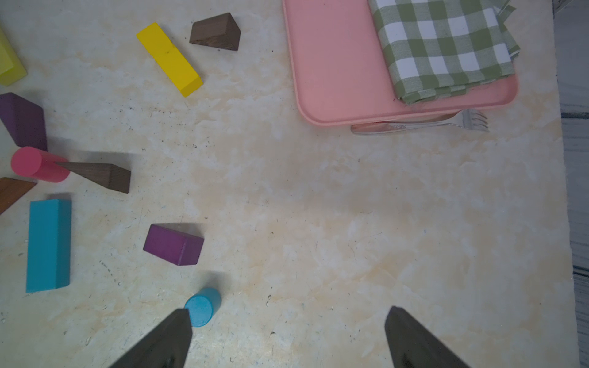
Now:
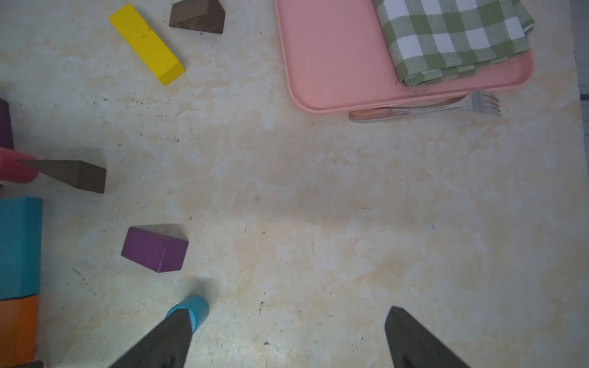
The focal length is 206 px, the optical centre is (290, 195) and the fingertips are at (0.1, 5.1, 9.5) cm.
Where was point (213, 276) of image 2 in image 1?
[226, 271]
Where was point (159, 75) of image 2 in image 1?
[181, 87]
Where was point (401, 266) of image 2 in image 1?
[395, 266]
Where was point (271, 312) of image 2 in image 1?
[277, 305]
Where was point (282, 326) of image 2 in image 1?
[288, 318]
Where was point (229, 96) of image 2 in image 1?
[243, 107]
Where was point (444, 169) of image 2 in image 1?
[436, 179]
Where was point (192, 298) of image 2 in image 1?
[206, 290]
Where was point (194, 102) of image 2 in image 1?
[211, 113]
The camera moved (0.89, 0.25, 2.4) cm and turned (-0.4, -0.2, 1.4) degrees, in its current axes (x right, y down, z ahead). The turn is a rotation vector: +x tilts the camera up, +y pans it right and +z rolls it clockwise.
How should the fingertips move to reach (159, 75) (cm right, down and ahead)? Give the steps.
Same point in image 1: (181, 87)
Lens distortion: small
With the camera's turn undone = (181, 87) rotated by (0.4, 0.2, -1.4) degrees = (179, 88)
Disparity in x = 179 - 159 = 20 px
Pixels from centre = 179 - 290 = -111 px
Depth = (focal length · move right - pixels from centre · move ahead) / disparity = (206 · 0.89 - (-111) · 2.4) / 20 = (183.34 - (-266.4)) / 20 = 449.74 / 20 = 22.5 cm
Right of the camera ≈ -14.3 cm
Down from the camera ≈ -12.3 cm
From the fingertips = (right, down, depth) - fingertips = (-14.3, -12.3, 22.5) - (0.1, 5.1, 9.5) = (-14.4, -17.4, 13.0) cm
Between the fingers? no
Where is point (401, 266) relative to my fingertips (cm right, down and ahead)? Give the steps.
Same point in image 1: (395, 266)
Lens distortion: small
With the camera's turn undone = (395, 266) rotated by (0.4, 0.2, -1.4) degrees = (397, 262)
Disparity in x = 397 - 401 = -4 px, too small to triangulate
Depth by eye ≈ 22.8 cm
Right of the camera ≈ 12.2 cm
Down from the camera ≈ 7.3 cm
From the fingertips = (right, down, depth) - fingertips = (12.2, 7.3, 22.8) - (0.1, 5.1, 9.5) = (12.1, 2.2, 13.3) cm
Between the fingers? no
